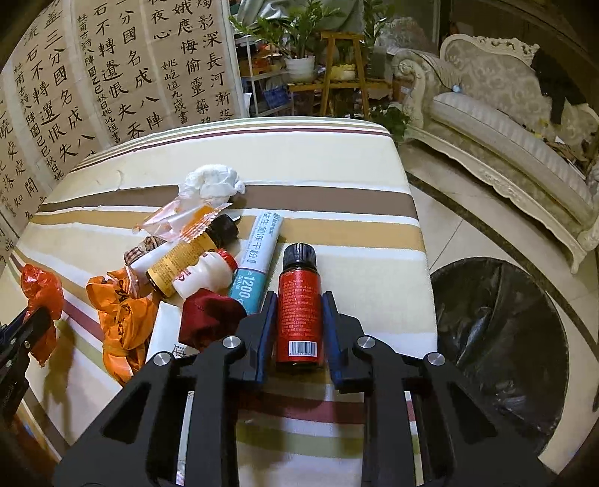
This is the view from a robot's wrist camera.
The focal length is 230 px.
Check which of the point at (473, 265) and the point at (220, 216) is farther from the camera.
point at (473, 265)
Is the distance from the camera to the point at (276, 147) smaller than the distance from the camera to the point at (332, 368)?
nope
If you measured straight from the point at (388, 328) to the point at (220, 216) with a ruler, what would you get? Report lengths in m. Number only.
0.128
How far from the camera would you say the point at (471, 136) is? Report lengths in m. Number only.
0.944
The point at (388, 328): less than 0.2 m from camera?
yep
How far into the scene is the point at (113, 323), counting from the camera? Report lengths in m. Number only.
0.088
